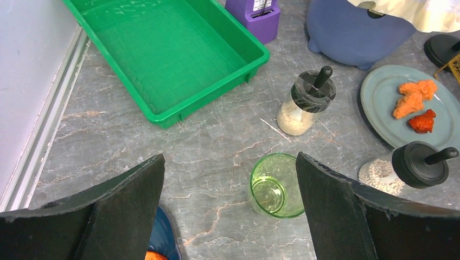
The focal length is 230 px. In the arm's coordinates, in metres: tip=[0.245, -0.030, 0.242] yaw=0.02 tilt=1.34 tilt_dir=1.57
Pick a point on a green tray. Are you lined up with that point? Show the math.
Green tray: at (179, 50)
Where the gripper would land if lowered straight down: (217, 211)
Offset right in the image ~ -0.087 m
Offset up in the image ~ 0.317 m
Image right, in the arm's axes = (cos(yaw), sin(yaw)) = (cos(0.02), sin(0.02)) = (1.000, 0.020)
Image up, in the arm's axes = (-sin(yaw), cos(yaw)) = (-0.020, 1.000)
Move = offset right * image right + offset up * image up = -0.087 * (1.000, 0.020) + 0.317 * (-0.020, 1.000) = (-0.093, 0.315) m
Target = tip + move = (0.245, -0.030) + (-0.093, 0.315) = (0.152, 0.285) m
Distance to move = sqrt((-0.093)**2 + 0.315**2) = 0.328 m
Lined up (within 0.02 m)? 0.328 >= 0.02, so no
